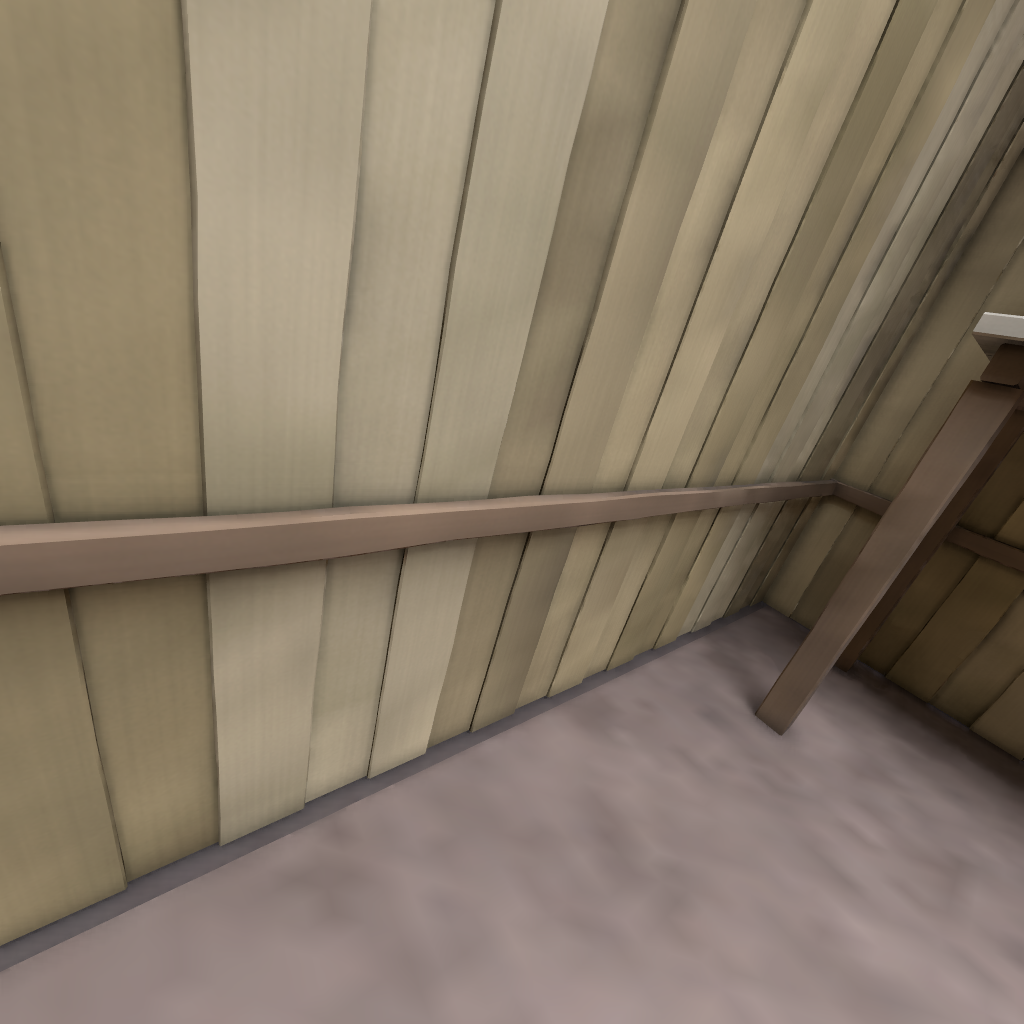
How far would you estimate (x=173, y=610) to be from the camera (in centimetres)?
34.6

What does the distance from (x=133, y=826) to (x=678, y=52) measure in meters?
0.85

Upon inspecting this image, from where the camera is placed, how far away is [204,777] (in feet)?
1.44

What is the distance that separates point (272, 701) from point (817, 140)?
89.4cm

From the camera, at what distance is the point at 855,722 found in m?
0.95

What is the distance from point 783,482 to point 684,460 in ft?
1.41

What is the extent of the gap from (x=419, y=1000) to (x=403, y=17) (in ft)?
2.57

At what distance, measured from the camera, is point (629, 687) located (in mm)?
880

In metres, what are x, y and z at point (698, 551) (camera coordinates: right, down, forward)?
(0.388, 0.082, 0.907)

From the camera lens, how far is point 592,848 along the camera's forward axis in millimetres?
584

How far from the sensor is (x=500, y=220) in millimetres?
348

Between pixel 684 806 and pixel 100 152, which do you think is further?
pixel 684 806

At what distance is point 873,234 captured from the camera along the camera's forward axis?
0.71 metres

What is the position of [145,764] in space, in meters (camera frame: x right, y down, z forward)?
(-0.330, 0.228, 0.394)

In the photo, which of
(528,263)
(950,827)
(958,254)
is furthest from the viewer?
(958,254)

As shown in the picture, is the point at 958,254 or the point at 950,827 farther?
the point at 958,254

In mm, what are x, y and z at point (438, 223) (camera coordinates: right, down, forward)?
(-55, -217, 328)

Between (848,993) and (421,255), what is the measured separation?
90.2cm

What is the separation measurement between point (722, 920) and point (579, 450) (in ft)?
2.00

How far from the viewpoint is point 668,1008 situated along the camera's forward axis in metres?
0.46

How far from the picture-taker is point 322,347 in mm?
316

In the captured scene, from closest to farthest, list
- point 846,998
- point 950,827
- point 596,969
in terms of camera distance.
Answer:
point 596,969 < point 846,998 < point 950,827

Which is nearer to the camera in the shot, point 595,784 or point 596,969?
point 596,969
